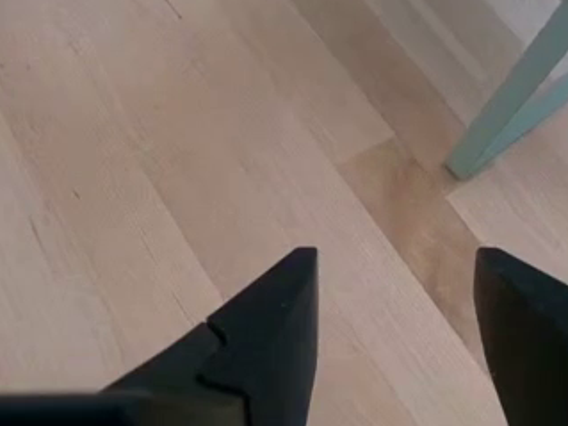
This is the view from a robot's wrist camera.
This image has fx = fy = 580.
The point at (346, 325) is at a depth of 12 inches.
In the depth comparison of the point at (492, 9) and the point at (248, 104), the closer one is the point at (248, 104).
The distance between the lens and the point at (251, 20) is 14 inches.
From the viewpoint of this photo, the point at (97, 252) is 11 inches away.
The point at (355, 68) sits 14 inches from the camera.
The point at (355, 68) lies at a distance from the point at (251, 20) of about 3 inches.
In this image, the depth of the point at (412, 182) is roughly 13 inches.
